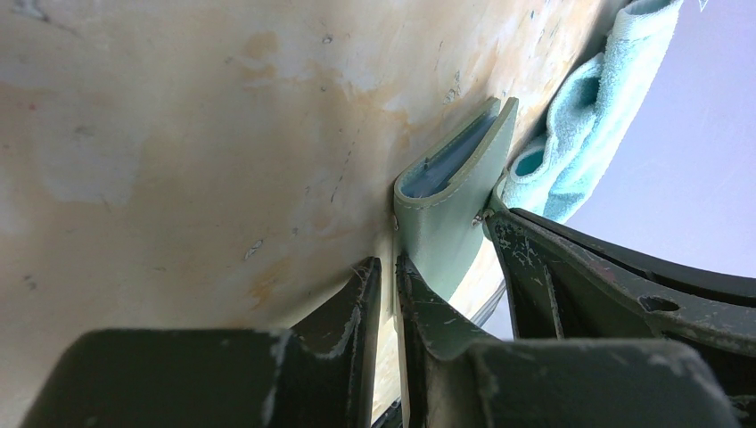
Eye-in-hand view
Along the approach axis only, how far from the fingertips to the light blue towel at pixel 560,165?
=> 11.6 cm.
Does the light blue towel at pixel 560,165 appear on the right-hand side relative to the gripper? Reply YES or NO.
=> YES.
